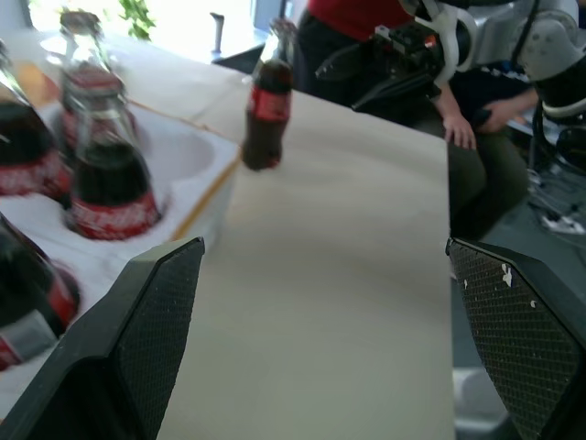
the spot at pixel column 434, row 39 z distance from camera (metres)	0.334
viewer distance to the spot at pixel column 287, row 36 (metres)	0.386
sensor-to-spot at pixel column 206, row 65 distance (metres)	0.706
the spot at pixel column 284, row 130 z distance from camera (metres)	0.445
the spot at pixel column 51, row 144 to the spot at pixel column 279, row 99 dist (metres)	0.245
